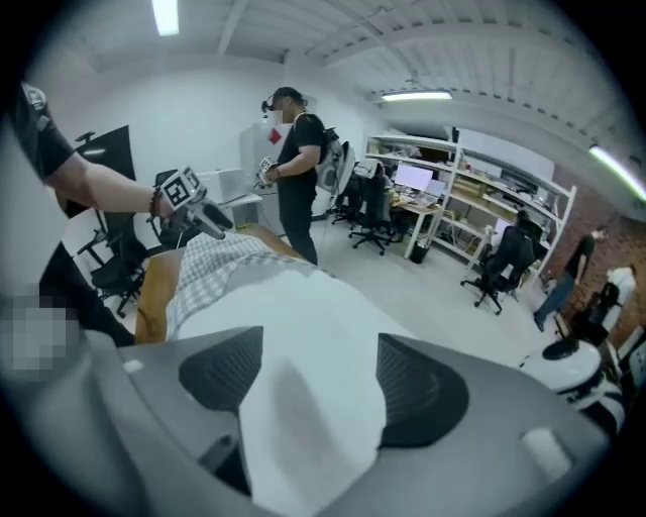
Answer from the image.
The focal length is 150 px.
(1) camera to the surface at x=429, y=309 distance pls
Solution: 113.8 centimeters.
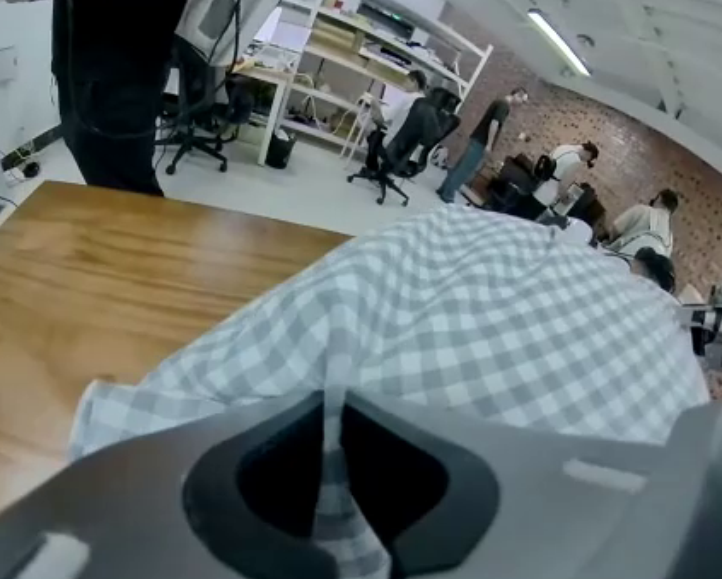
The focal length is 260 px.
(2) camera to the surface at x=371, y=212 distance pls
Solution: 190.1 centimeters.
